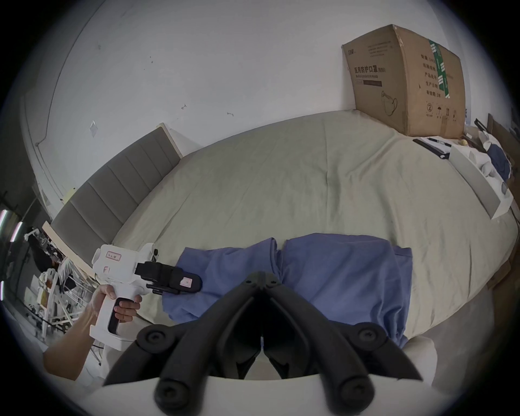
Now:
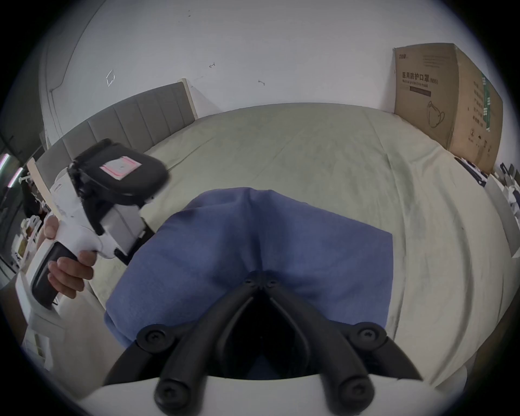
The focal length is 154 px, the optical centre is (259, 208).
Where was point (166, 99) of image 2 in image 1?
[151, 146]
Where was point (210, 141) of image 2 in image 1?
[197, 187]
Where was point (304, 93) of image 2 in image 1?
[270, 114]
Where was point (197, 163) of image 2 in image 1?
[191, 210]
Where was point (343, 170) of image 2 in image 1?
[287, 199]
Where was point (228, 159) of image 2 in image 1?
[212, 204]
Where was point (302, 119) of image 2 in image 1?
[265, 149]
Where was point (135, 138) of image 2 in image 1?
[132, 188]
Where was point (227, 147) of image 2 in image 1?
[210, 193]
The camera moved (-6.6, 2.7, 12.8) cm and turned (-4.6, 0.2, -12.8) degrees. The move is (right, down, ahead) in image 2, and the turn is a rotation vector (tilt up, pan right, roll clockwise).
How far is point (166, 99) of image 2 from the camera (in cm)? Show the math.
Match in image 1: (151, 146)
Lens distortion: too large to triangulate
Depth ≈ 73.8 cm
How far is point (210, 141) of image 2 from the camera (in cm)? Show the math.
Match in image 1: (197, 187)
Lens distortion: too large to triangulate
Depth ≈ 44.2 cm
